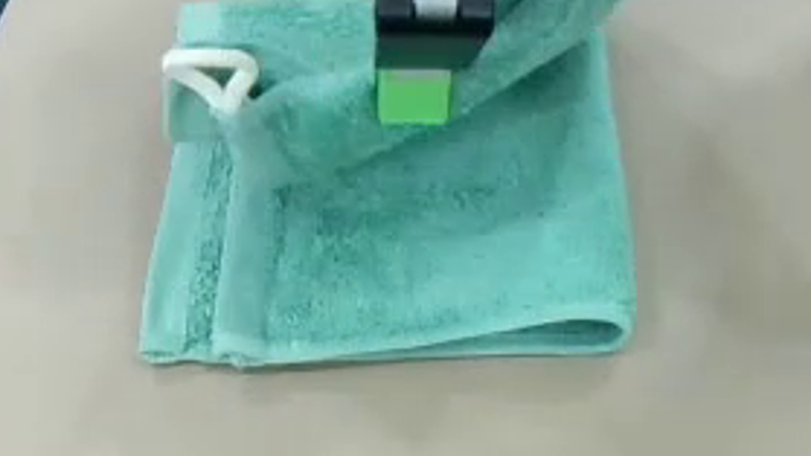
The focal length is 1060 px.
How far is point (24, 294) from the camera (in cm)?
39.1
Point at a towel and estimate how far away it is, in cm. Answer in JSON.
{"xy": [327, 236], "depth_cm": 40.0}
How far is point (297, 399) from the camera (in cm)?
36.3
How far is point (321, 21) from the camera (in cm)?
47.0
